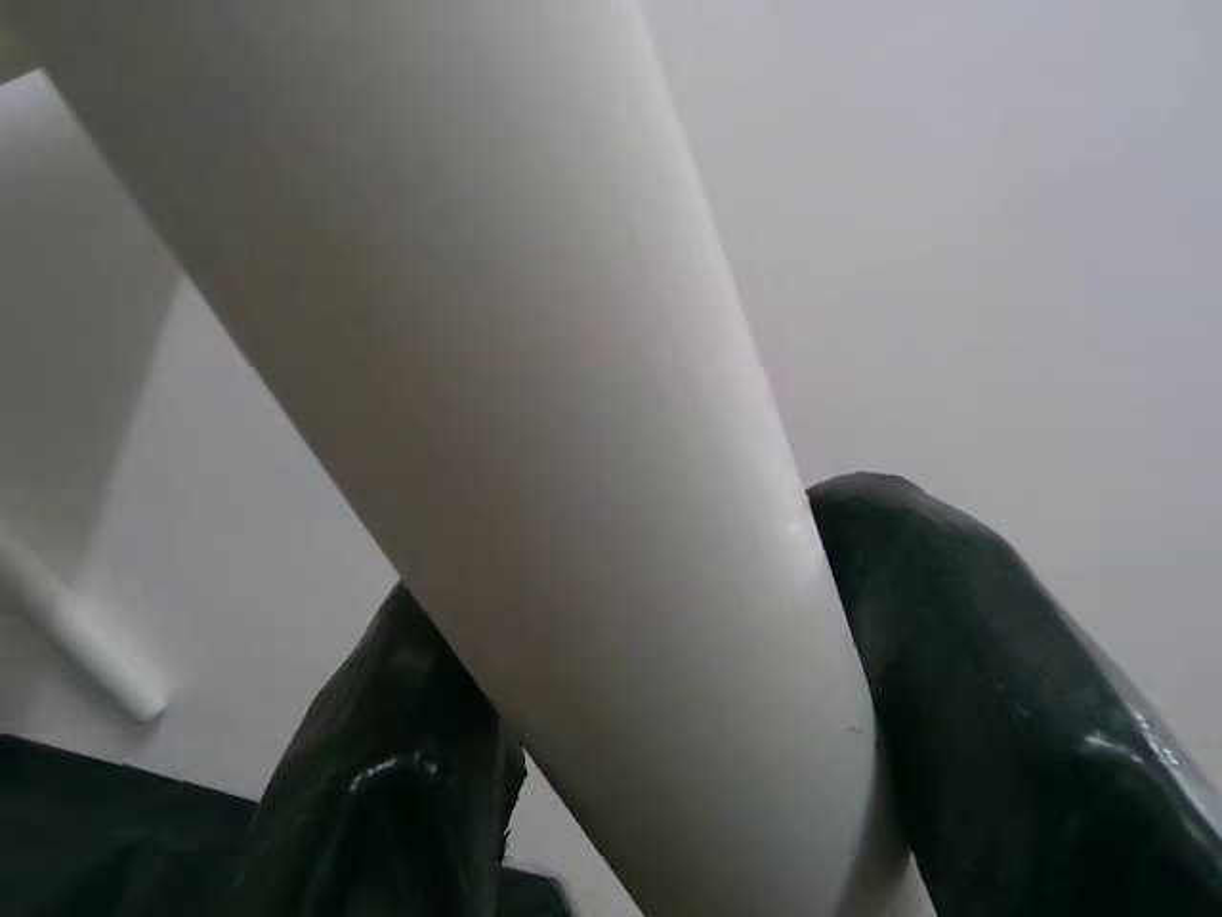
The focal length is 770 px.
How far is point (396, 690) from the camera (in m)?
0.06
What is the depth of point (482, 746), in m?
0.06
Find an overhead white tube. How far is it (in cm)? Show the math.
Location: (659, 644)
Edge pixels: (356, 509), (720, 253)
Apparent size = √((720 - 356)² + (509 - 253)²) = 445 px
Actual size ≈ 3.5 cm
Depth = focal length · actual size / apparent size = 770 · 3.5 / 445 = 6.1 cm
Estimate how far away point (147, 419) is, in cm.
54.5
